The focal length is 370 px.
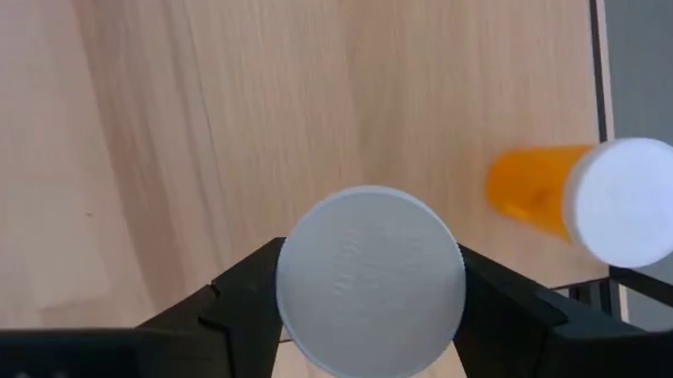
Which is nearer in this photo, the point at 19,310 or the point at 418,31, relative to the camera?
the point at 418,31

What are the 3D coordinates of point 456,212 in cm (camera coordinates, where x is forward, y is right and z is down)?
(19.4, 6.3, 1.3)

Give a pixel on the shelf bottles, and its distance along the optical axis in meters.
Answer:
(604, 198), 0.125 meters

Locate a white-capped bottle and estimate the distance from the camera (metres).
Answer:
[370, 282], 0.086 metres

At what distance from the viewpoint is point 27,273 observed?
22.0cm

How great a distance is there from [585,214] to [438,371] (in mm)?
170

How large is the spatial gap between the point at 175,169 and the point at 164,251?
5.2 cm

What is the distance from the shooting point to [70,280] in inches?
8.77

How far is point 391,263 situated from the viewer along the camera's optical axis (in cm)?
8.6

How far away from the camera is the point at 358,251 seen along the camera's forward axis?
0.086m

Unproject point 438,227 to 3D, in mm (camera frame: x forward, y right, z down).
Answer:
(86, 24, 9)

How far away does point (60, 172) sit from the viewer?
8.47 inches

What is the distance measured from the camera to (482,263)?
86 millimetres

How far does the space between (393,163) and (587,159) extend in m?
0.083

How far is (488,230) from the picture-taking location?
0.647ft

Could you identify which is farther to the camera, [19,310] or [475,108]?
[19,310]

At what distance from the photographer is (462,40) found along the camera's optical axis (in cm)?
18.4

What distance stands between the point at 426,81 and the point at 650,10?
1175 millimetres

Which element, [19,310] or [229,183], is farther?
[19,310]
